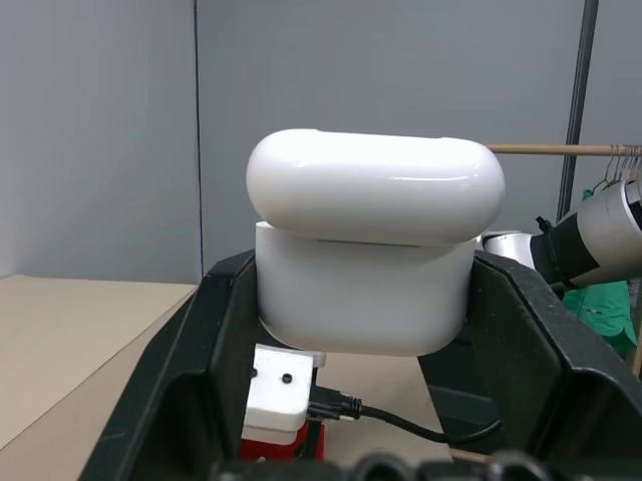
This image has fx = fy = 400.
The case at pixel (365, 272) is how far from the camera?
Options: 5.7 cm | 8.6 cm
8.6 cm
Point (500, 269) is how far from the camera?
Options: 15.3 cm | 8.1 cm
8.1 cm
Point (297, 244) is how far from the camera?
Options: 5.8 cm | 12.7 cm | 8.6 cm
8.6 cm
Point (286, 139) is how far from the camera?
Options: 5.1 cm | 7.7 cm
7.7 cm
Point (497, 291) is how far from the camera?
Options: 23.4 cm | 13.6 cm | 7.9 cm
7.9 cm
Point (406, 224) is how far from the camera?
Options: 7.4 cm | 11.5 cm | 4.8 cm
7.4 cm
